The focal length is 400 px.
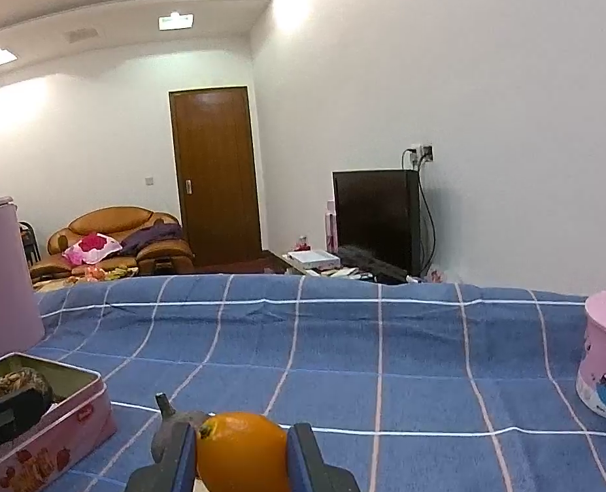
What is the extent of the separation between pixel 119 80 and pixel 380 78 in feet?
10.65

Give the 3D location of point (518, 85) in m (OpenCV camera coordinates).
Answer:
(0.719, -0.562, 1.121)

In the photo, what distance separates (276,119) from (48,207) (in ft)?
8.48

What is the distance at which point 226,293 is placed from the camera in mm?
462

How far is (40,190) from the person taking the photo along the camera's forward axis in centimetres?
369.7

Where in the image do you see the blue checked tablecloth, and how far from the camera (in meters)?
(397,352), 0.379 meters

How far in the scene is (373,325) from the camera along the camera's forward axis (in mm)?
400

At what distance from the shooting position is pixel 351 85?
2.26 metres

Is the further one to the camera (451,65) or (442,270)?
(442,270)

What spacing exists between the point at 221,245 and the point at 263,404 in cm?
429.6

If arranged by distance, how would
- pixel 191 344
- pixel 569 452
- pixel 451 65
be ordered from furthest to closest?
pixel 451 65, pixel 191 344, pixel 569 452

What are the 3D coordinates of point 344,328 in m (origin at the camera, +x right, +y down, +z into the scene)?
(0.043, 0.083, 0.406)

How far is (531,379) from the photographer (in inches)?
12.82

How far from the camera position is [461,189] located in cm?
150.1

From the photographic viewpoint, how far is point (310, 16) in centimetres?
261.5

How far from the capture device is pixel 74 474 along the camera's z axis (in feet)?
0.68

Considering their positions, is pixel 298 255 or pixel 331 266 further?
pixel 298 255

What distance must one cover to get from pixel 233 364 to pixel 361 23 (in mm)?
2165
